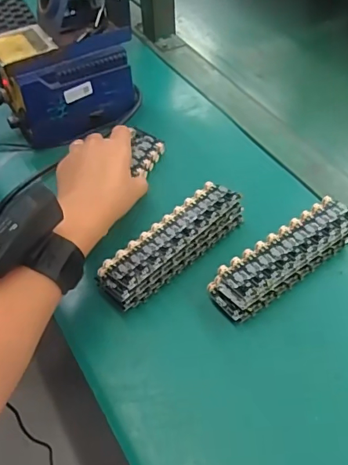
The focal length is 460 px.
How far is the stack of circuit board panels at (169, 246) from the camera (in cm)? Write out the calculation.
Opposite edges: (106, 294), (238, 193)
Actual size ≈ 16.9 cm
Apparent size = √((238 - 106)² + (294 - 193)²) = 166 px
Depth = focal length · actual size / apparent size = 460 · 16.9 / 166 = 46.8 cm
